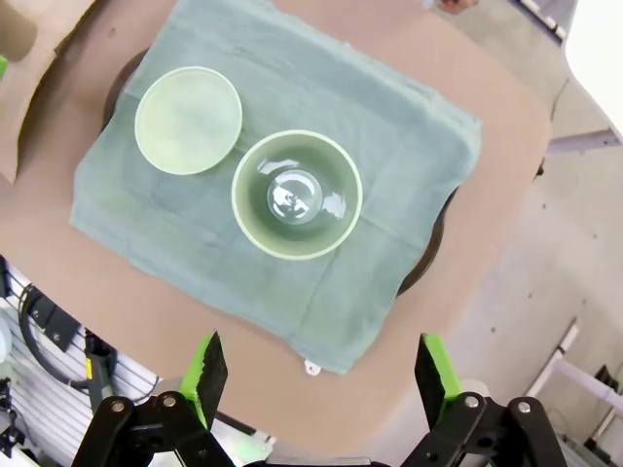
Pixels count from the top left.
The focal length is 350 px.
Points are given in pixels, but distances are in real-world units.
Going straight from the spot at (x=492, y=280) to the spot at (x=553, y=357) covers 22.6 inches.
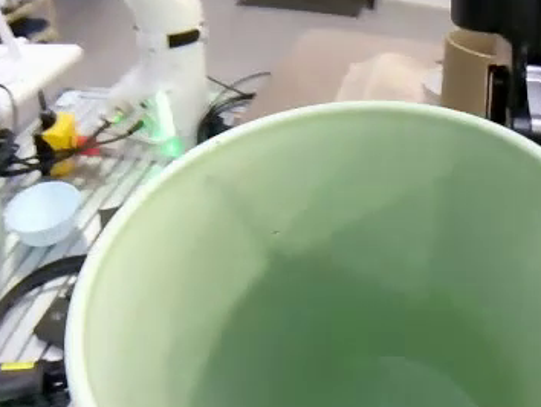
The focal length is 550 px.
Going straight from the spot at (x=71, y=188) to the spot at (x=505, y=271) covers 29.8 inches.
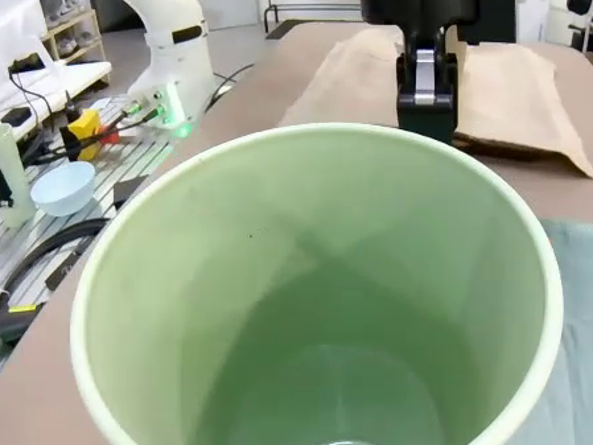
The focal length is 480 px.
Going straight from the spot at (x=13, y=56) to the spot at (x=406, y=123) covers 42.0 inches.
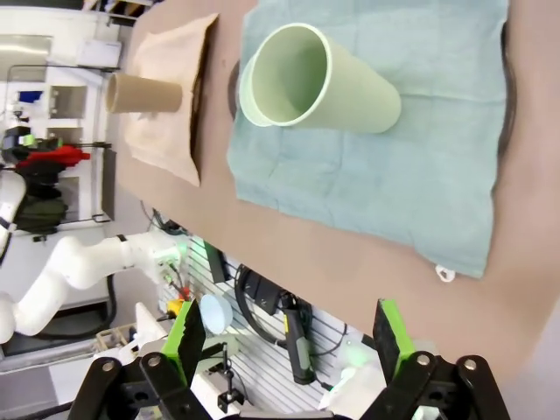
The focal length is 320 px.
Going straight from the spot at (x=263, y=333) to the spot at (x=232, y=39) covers 26.5 inches.
